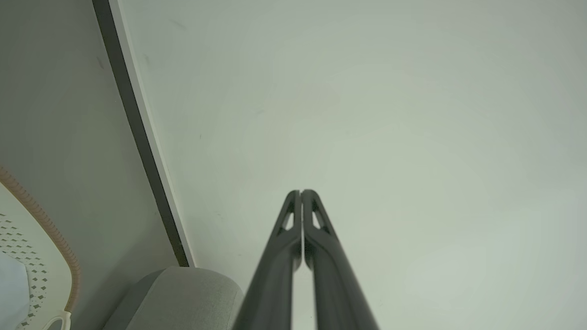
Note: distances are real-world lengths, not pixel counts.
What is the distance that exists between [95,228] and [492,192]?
1105mm

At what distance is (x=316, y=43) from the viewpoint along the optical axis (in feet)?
1.917

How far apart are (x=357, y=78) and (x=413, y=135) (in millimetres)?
223

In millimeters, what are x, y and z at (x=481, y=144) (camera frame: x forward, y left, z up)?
(669, -526, 59)

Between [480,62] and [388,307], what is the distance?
3.114 ft

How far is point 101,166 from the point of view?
23.27 inches

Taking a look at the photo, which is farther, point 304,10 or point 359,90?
point 359,90

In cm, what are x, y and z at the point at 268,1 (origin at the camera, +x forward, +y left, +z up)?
(55.2, 5.6, 36.2)

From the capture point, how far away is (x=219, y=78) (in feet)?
2.059

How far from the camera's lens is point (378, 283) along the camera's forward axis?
0.929m

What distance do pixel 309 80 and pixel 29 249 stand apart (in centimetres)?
61.3

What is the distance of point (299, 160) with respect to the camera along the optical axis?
718 mm

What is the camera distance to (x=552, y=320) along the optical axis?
3.293 ft

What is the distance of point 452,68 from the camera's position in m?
0.592

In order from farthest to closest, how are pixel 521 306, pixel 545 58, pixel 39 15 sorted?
pixel 521 306 > pixel 545 58 > pixel 39 15

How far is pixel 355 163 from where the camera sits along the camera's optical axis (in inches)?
28.06

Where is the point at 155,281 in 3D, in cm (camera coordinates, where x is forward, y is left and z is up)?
(67.2, 39.1, -33.0)

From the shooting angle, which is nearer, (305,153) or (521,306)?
(305,153)

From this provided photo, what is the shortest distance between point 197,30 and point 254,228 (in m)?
0.598

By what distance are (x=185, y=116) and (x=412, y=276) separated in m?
0.962

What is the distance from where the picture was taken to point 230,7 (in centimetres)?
56.0

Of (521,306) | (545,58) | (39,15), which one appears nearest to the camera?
(39,15)

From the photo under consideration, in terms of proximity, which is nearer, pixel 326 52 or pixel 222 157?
pixel 326 52
